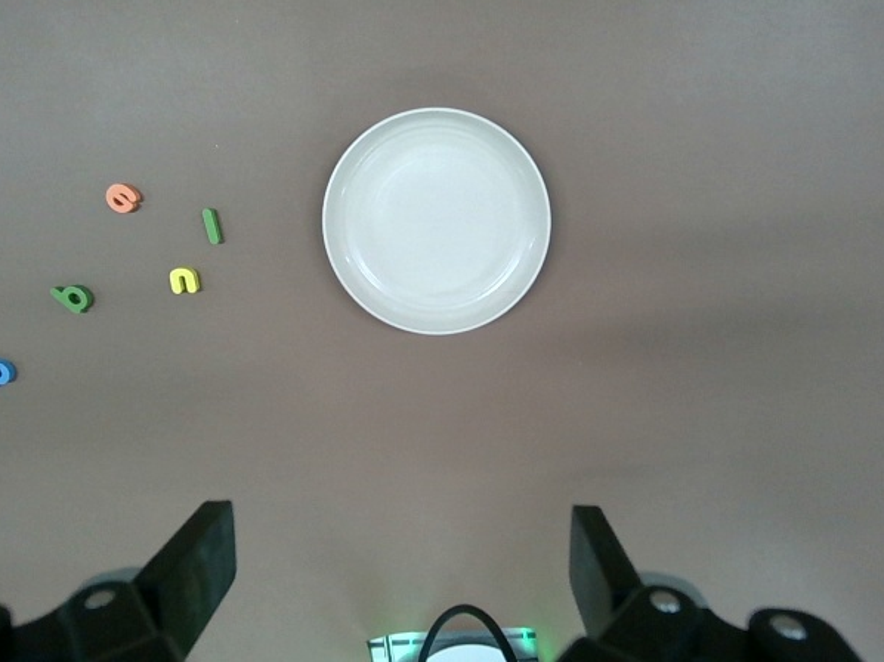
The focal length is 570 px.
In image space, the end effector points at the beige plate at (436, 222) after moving up.
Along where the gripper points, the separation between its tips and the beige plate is 36.8 centimetres.
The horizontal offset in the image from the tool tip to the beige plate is 0.6 centimetres to the right.
